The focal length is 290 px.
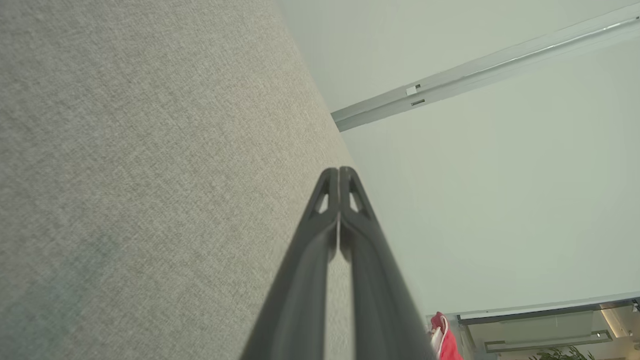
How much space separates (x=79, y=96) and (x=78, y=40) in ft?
0.100

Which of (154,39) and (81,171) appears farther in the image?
(154,39)

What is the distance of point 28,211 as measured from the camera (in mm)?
113

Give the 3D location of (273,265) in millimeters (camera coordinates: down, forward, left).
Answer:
(67, 228, 36)

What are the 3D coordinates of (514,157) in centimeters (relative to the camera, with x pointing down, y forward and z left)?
(-6.0, 72.3, -51.8)

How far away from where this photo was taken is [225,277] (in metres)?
0.188

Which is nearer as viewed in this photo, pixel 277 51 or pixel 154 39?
pixel 154 39

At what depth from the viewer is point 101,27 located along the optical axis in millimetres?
147

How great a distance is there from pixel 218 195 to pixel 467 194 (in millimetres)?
823

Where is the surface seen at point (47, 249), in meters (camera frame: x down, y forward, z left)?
(0.029, 0.116, 0.112)

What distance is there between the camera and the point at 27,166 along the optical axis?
114 mm

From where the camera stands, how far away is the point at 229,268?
192mm

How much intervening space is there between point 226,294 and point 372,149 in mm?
708

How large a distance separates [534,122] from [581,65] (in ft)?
0.499

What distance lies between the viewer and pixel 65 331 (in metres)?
0.118

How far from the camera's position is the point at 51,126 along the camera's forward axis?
0.401 feet

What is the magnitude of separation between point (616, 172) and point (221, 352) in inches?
38.36

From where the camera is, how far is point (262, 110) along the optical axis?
26.1 cm

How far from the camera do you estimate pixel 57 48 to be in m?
0.127

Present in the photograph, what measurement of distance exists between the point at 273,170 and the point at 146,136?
111 millimetres

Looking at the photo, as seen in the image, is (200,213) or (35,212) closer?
(35,212)

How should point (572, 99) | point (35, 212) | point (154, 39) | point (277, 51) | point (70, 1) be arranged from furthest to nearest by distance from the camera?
point (572, 99)
point (277, 51)
point (154, 39)
point (70, 1)
point (35, 212)

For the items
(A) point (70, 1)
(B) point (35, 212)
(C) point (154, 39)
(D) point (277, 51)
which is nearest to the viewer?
(B) point (35, 212)
